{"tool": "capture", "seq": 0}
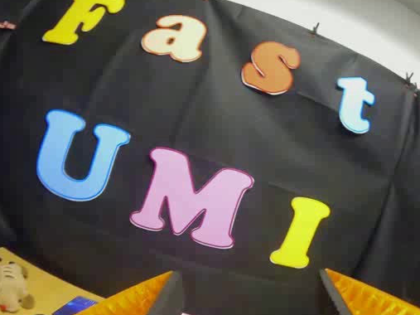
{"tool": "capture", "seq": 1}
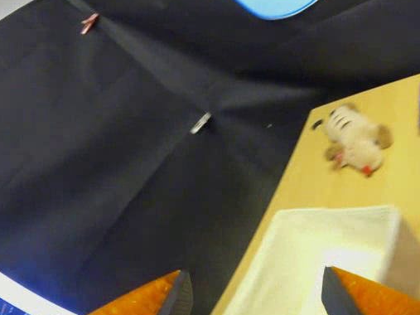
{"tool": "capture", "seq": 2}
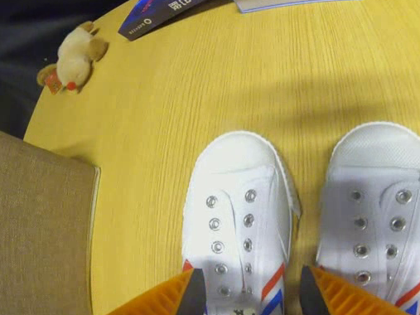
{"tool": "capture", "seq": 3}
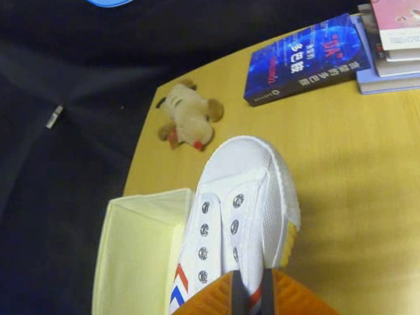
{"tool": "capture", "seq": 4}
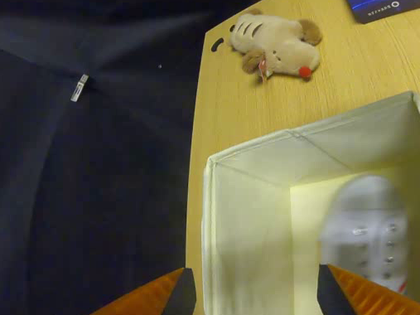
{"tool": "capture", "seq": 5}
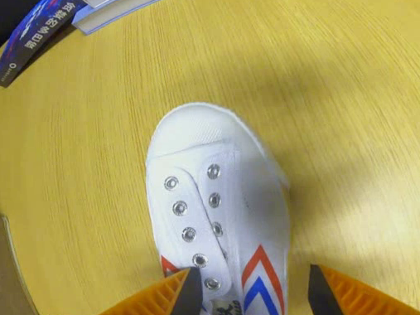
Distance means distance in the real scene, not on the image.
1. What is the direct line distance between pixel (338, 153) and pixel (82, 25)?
Somewhere around 36.6 centimetres.
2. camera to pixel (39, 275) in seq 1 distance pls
Depth: 74.3 centimetres.
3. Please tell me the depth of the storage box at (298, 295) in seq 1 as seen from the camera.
Around 38.8 centimetres.
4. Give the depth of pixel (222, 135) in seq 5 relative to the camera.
About 15.6 centimetres from the camera.
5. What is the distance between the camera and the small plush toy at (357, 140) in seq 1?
It's 51.4 centimetres away.
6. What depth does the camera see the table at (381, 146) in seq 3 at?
Close to 35.4 centimetres.
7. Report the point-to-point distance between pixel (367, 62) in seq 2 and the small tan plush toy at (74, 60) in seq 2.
The distance is about 52.3 centimetres.
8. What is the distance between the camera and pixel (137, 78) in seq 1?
The camera is 109.5 centimetres from pixel (137, 78) in seq 1.
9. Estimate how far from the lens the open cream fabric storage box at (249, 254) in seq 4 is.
It's roughly 26.9 centimetres from the lens.
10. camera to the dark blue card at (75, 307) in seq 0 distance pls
Roughly 59.5 centimetres.
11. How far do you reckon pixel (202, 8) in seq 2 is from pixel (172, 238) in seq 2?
Estimated: 38.9 centimetres.
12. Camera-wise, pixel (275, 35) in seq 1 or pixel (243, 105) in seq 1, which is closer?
pixel (275, 35) in seq 1
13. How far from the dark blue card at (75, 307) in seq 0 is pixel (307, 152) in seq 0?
Close to 98.2 centimetres.
